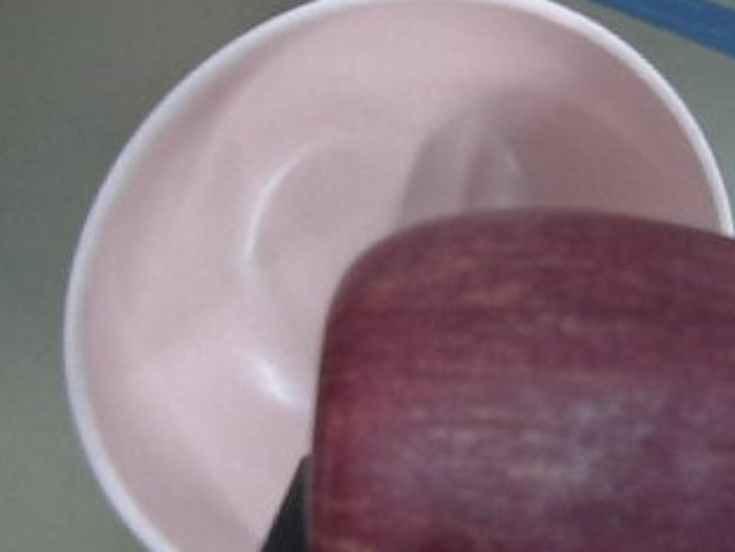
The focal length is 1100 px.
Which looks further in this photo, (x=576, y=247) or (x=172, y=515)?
(x=172, y=515)

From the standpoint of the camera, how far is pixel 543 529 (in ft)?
0.35

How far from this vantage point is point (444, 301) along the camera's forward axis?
0.12 metres

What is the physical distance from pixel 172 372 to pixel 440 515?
122mm

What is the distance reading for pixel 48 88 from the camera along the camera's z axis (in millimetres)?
223

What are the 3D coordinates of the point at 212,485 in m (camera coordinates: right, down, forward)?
(-0.029, 0.039, 0.215)

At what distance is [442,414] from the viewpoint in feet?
0.37

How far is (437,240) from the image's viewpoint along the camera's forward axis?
130mm

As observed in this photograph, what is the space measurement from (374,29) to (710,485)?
0.12 metres

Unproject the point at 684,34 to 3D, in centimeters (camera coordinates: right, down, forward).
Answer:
(7.3, -5.6, 24.5)

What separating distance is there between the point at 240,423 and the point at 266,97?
68 millimetres

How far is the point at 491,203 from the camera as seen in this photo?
24.7 centimetres

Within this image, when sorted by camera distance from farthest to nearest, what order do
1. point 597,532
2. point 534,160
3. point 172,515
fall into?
point 534,160 → point 172,515 → point 597,532

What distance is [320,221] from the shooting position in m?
0.24

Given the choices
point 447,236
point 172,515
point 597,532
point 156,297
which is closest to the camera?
point 597,532

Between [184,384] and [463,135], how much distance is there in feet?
0.26

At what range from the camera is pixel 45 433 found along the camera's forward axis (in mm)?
246

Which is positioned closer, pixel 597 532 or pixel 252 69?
pixel 597 532

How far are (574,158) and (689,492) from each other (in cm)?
13.8

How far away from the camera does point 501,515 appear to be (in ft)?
0.35

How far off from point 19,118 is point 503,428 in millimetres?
147

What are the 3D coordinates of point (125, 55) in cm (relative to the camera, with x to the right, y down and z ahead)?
(-4.7, -4.4, 22.4)
